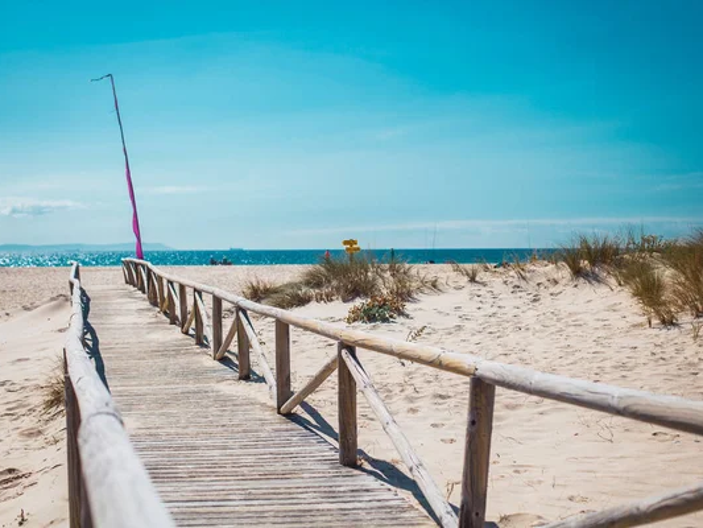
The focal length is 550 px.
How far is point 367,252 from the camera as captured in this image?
1266cm

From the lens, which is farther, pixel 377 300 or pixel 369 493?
pixel 377 300

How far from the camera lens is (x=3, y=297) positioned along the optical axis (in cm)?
2093

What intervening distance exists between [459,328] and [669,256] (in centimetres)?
376

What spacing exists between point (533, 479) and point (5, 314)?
16.2 meters

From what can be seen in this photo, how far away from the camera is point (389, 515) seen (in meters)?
3.03

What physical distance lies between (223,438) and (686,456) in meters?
3.35

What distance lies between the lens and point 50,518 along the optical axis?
12.1ft

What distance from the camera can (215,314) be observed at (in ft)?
23.4

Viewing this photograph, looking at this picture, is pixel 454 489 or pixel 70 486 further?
pixel 454 489

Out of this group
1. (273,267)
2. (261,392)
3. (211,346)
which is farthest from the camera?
(273,267)

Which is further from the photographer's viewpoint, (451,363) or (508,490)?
(508,490)

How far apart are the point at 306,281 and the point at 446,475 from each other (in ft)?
28.9

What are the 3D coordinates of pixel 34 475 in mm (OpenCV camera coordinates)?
(-2529, 1693, 4454)

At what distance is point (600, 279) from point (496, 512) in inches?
294

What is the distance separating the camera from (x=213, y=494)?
129 inches

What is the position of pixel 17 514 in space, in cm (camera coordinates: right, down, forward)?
(-227, 170, 379)

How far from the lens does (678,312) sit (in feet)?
23.4

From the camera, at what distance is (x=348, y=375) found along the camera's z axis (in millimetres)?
3795

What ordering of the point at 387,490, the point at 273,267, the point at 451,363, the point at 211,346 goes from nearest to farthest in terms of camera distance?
the point at 451,363, the point at 387,490, the point at 211,346, the point at 273,267

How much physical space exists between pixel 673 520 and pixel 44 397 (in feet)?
22.0

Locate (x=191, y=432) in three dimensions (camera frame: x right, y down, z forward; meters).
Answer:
(-1.28, 1.35, 4.47)

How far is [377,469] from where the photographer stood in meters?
3.88
